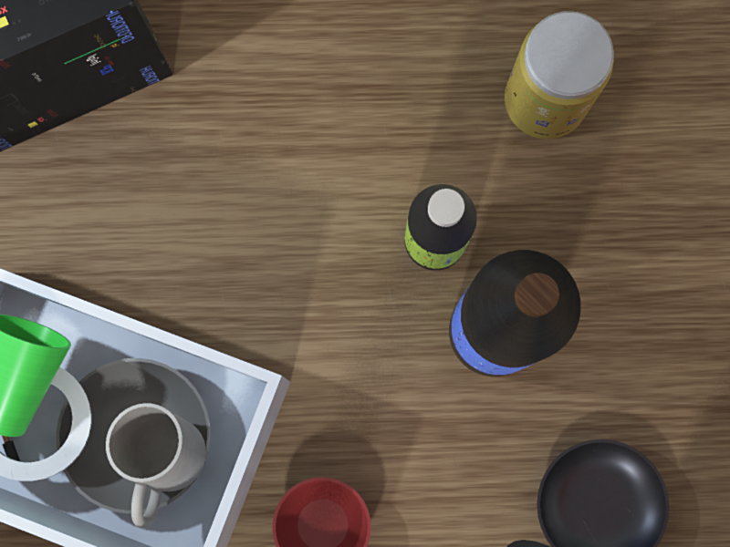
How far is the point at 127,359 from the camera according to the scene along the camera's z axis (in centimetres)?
113.8

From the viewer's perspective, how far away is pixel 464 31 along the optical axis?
1224mm

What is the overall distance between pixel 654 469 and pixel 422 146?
381 millimetres

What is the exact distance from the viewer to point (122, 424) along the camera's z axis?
3.535 ft

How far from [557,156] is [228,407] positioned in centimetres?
40.3

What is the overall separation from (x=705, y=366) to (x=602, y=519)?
17.7 centimetres

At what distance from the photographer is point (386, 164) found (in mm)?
1207

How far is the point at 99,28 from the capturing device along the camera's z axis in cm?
103.4

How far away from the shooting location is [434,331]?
1185 mm

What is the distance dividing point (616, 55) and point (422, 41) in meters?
0.194

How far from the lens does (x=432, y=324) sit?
3.889 ft

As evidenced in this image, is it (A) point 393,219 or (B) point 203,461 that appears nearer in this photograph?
(B) point 203,461

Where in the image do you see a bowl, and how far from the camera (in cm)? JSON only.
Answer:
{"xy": [321, 516], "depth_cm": 115.8}

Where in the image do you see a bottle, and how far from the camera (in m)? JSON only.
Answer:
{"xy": [515, 314], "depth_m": 0.903}

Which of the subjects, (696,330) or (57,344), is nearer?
(57,344)

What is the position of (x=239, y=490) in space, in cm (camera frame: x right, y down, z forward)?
(-10.9, 19.0, 107.0)

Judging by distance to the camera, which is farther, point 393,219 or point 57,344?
point 393,219

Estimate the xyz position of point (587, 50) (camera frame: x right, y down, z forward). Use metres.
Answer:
(0.193, -0.194, 1.066)

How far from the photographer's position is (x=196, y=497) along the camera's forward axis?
45.73 inches
